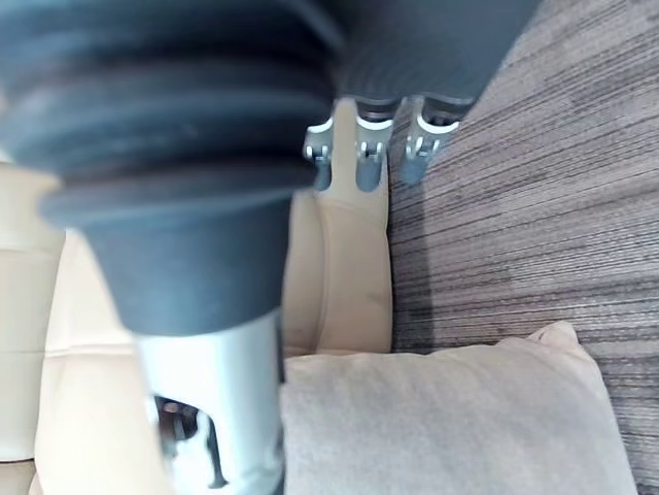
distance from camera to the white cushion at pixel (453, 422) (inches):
9
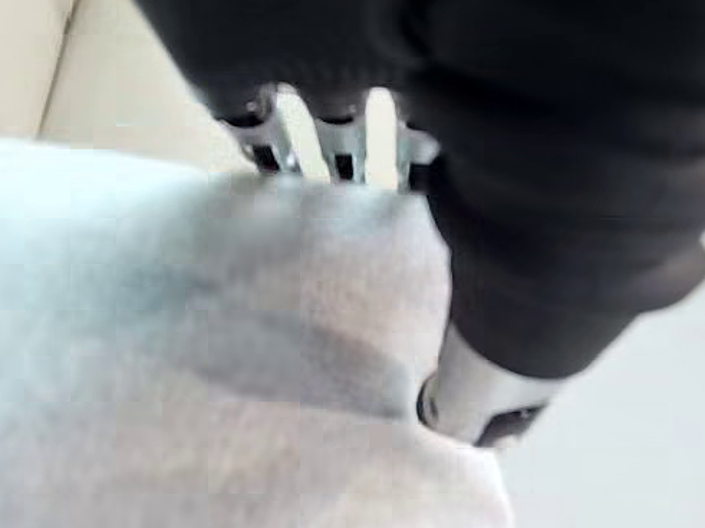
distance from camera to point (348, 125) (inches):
5
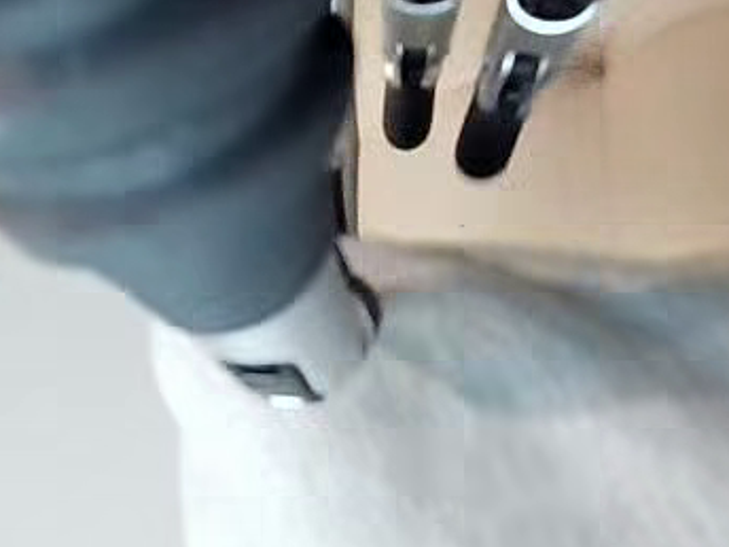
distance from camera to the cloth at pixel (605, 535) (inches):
4
